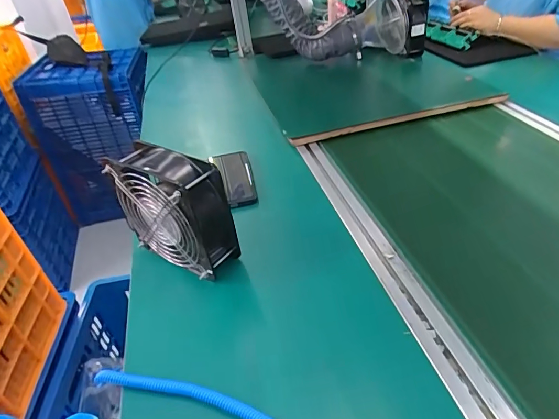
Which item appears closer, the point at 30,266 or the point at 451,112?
the point at 451,112

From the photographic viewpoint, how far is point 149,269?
58.8 cm

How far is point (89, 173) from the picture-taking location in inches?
70.23

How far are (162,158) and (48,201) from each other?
1.44 meters

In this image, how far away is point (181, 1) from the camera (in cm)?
167.7

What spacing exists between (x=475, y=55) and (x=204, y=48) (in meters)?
0.87

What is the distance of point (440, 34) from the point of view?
1.17 m

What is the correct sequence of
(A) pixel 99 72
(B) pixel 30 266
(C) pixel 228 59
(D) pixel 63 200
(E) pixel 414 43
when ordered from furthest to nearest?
(D) pixel 63 200
(A) pixel 99 72
(C) pixel 228 59
(E) pixel 414 43
(B) pixel 30 266

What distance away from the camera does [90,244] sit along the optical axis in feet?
6.47

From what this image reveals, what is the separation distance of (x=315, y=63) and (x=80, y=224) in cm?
140.8

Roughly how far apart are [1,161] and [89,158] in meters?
0.37

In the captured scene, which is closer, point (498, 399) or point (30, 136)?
point (498, 399)

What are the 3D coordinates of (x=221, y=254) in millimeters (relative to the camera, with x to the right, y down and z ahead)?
(-75, 59, 523)

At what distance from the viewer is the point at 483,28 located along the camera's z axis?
1.07 meters

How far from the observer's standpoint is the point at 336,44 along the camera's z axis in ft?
3.38

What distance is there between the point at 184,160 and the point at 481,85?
3.102 feet

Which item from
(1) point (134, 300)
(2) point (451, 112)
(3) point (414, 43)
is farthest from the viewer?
(3) point (414, 43)

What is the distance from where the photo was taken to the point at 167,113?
1.08 m

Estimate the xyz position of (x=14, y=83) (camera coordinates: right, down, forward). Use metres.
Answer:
(-1.009, -0.483, 1.593)

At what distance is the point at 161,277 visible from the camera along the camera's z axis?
23.47 inches

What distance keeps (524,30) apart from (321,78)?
0.58m

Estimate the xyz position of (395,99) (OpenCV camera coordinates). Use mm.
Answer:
(340, -320, 1118)

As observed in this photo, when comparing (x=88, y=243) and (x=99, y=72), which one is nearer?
(x=99, y=72)
